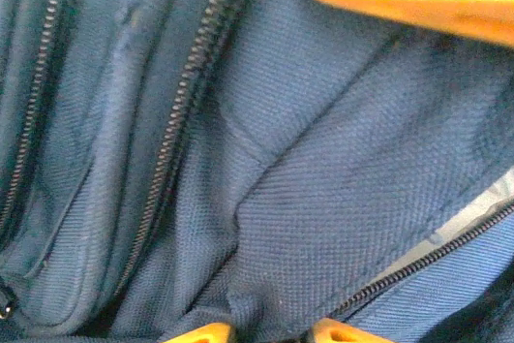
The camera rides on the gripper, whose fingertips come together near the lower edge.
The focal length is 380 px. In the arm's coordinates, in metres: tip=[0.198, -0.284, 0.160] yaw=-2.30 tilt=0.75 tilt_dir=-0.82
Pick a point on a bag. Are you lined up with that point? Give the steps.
Bag: at (195, 148)
Spot straight below the gripper: (266, 337)
Error right in the picture ≈ -0.018 m
Error up in the picture ≈ 0.041 m
Picture right, in the arm's axes = (cos(yaw), sin(yaw)) = (cos(-2.30), sin(-2.30)) = (-0.666, -0.746)
Picture up, in the arm's axes = (-sin(yaw), cos(yaw)) = (0.746, -0.666)
Move = error right * picture right + error up * picture up = -0.018 * (-0.666, -0.746) + 0.041 * (0.746, -0.666) = (0.043, -0.014) m
Target = tip + move = (0.198, -0.284) + (0.043, -0.014) = (0.241, -0.298) m
Length of the move = sqrt(0.043^2 + (-0.014)^2) = 0.045 m
Lined up (within 0.02 m)? 0.045 >= 0.02, so no
